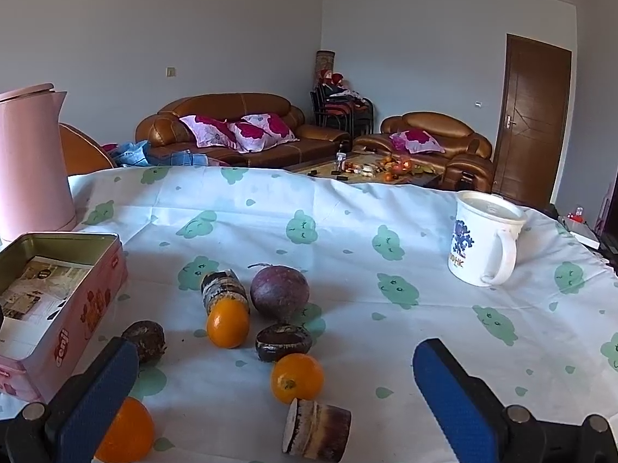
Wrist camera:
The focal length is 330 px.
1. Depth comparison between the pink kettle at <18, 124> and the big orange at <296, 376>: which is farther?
the pink kettle
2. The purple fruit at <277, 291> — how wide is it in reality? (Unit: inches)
approximately 2 in
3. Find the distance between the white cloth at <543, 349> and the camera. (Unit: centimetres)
approximately 24 cm
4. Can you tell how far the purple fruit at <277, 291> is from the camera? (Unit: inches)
approximately 11 in
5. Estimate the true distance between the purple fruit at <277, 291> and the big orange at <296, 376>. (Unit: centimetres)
approximately 9 cm
